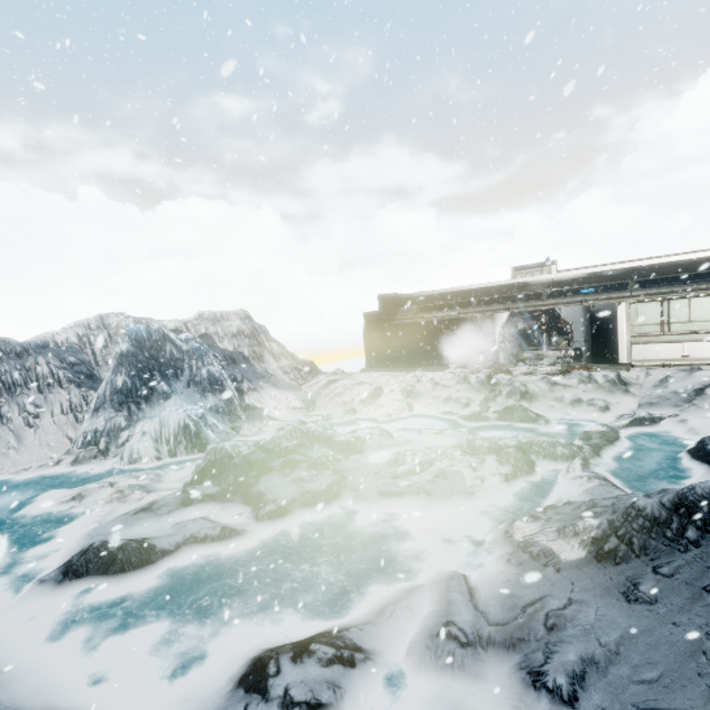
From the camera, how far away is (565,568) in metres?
6.03

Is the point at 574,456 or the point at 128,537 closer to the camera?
the point at 128,537

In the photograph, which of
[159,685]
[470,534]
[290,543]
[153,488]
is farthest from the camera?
[153,488]

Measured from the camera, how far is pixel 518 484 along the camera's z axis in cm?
973

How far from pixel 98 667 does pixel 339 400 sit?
15240 millimetres

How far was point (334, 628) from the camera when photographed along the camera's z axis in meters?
5.53

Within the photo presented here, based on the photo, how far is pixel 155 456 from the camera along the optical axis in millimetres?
14301

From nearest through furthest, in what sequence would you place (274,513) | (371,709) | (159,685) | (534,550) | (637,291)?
1. (371,709)
2. (159,685)
3. (534,550)
4. (274,513)
5. (637,291)

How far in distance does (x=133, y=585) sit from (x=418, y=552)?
506cm

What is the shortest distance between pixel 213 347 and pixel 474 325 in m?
14.8

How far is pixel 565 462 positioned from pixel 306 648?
8.28 m

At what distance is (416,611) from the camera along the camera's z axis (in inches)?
229

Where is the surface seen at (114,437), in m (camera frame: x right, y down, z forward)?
(-9.40, 3.28, 16.08)

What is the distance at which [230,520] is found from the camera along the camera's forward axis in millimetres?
9275

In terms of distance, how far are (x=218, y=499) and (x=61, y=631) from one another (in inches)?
163

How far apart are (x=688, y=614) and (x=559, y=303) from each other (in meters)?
17.5

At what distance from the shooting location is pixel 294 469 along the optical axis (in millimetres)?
10845

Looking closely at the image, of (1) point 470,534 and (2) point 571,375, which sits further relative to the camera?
(2) point 571,375

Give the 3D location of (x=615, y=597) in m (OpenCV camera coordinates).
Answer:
(3.27, 3.06, 5.20)

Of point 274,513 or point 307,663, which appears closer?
point 307,663

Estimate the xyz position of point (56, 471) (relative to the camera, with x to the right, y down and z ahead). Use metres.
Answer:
(-10.46, 4.13, 14.39)

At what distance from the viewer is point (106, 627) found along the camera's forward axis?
6341 mm

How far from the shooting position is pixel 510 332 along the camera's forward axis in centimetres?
3076
